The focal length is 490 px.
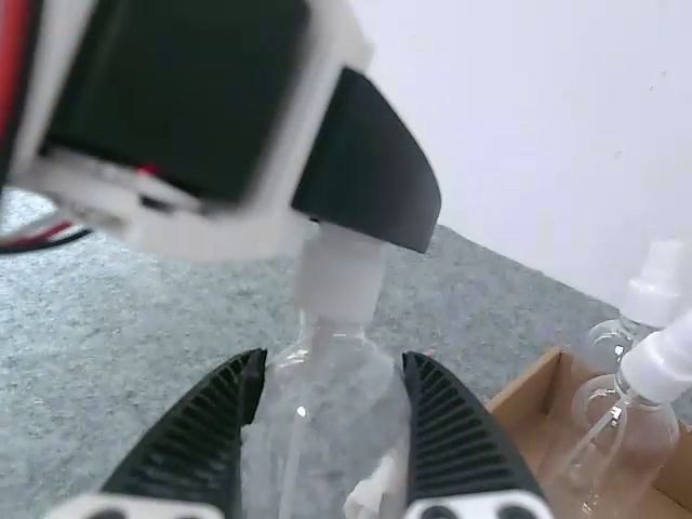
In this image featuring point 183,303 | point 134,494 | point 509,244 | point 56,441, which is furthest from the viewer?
point 509,244

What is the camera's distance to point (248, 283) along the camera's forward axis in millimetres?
408

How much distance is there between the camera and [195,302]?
379 mm

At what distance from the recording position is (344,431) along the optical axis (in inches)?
4.66

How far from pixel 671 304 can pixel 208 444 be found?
0.218 metres

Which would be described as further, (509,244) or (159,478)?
(509,244)

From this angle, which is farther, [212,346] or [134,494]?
[212,346]

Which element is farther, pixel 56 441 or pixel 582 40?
pixel 582 40

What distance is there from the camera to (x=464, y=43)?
46.5 centimetres

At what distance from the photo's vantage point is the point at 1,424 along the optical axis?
0.270m

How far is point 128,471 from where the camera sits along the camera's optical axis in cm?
8.1

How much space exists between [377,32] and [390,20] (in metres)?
0.021

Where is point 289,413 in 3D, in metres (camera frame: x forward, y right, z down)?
(0.119, -0.016, 0.037)

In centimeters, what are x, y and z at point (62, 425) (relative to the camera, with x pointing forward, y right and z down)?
(27.5, -16.5, 9.3)

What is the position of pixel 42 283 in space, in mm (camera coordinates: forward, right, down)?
(379, -243, 18)

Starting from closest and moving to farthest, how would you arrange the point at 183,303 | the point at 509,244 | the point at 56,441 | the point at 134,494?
the point at 134,494 < the point at 56,441 < the point at 183,303 < the point at 509,244

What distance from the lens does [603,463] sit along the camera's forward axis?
21.5cm

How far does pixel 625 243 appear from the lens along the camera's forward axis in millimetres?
424

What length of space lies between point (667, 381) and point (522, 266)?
0.315 metres

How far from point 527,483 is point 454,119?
45.8cm

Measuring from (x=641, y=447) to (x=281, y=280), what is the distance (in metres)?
0.290

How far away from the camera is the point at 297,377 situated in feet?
0.390
